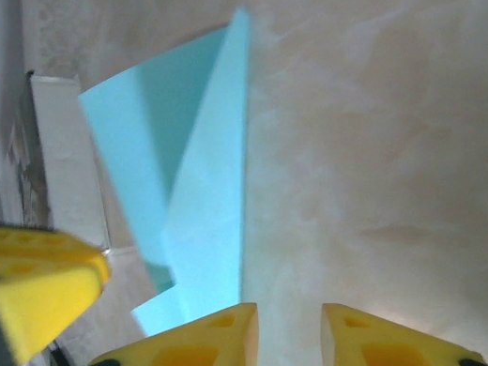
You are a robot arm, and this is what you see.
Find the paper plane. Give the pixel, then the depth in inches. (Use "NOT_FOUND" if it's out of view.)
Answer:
(208, 197), 6in
